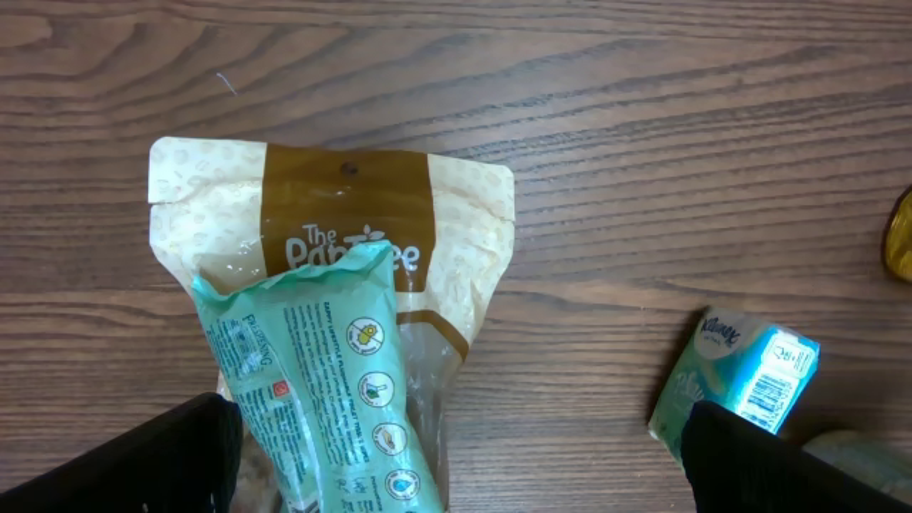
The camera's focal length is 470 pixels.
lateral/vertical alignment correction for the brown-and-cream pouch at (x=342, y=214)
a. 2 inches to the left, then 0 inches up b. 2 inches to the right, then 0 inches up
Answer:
a
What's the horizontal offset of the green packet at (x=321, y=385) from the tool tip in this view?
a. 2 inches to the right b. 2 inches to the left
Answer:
b
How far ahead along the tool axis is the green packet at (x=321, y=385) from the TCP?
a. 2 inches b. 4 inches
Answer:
a
